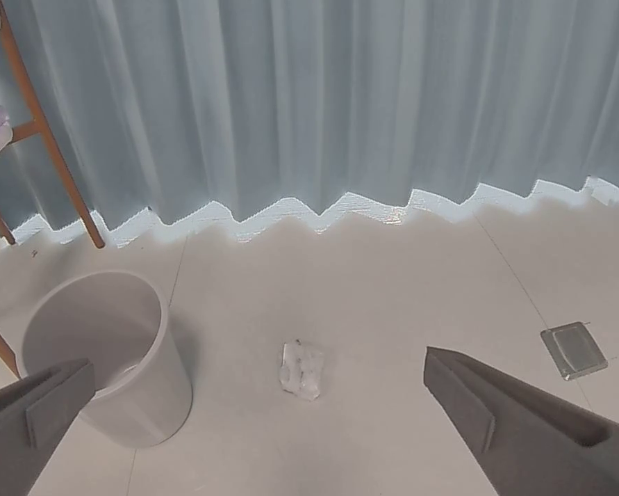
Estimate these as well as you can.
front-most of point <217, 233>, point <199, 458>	point <199, 458>
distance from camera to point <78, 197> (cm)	82.3
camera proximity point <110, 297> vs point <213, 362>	point <110, 297>
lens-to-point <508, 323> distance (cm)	72.5
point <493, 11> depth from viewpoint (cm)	66.2
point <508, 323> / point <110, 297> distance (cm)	76.6
